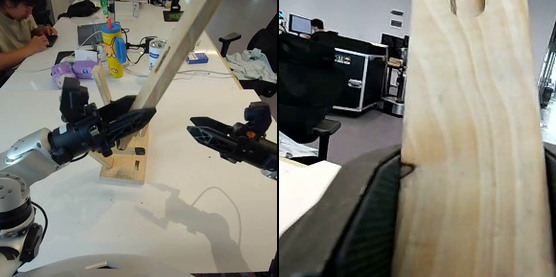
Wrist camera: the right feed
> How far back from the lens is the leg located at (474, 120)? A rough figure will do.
8 cm.
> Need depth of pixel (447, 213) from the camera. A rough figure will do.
8 cm.
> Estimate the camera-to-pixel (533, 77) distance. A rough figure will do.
8 cm.
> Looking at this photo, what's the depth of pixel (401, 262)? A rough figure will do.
7 cm.
